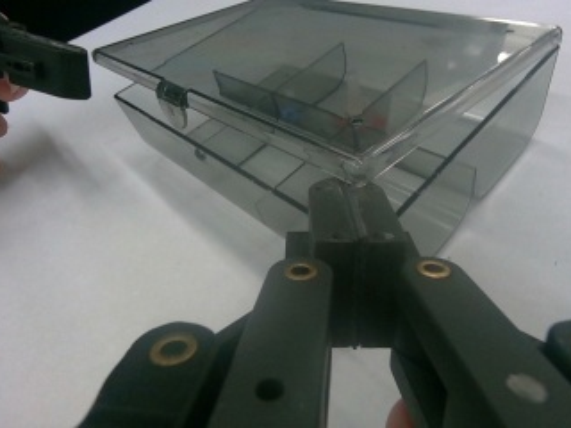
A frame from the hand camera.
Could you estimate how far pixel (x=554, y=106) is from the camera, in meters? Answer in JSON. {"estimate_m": 0.185}
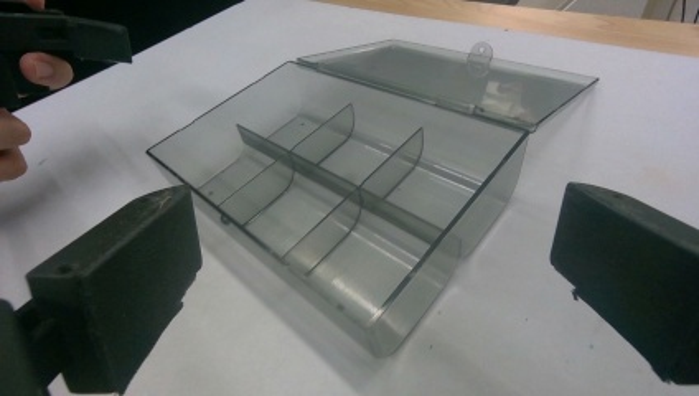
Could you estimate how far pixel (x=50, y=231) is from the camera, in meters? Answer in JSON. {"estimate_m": 0.255}
